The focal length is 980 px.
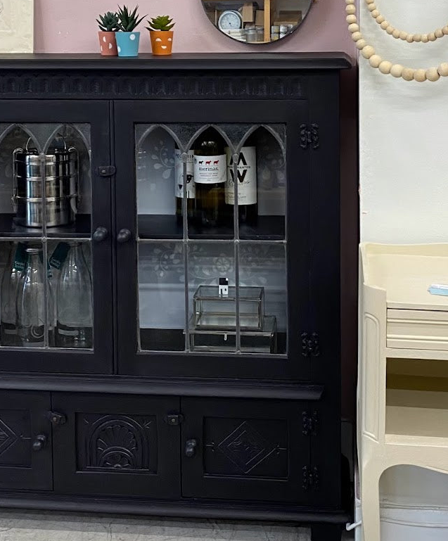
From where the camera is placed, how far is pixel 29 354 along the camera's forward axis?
2.61 metres

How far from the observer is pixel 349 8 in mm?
2169

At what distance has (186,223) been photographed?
2.52 m

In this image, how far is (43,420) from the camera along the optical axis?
264 cm

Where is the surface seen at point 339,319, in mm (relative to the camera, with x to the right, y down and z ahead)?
(292, 124, 2492)

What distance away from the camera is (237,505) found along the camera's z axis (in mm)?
2609

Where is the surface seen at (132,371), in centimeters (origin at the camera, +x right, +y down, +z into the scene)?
(-24, 26, 258)

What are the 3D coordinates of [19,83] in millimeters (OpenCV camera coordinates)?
(-522, -477, 2479)

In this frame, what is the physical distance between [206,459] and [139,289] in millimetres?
479

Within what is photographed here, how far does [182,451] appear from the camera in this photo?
2602 mm

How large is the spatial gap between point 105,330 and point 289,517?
2.23 ft

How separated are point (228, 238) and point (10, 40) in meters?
0.94

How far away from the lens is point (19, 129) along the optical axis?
252 cm

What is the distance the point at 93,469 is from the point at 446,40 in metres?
1.43

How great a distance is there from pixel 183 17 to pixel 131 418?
1.14 m

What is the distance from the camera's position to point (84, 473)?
266 cm

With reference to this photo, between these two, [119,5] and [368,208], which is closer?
[368,208]

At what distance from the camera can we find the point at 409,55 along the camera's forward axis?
228 cm

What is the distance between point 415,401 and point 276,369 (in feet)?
1.45
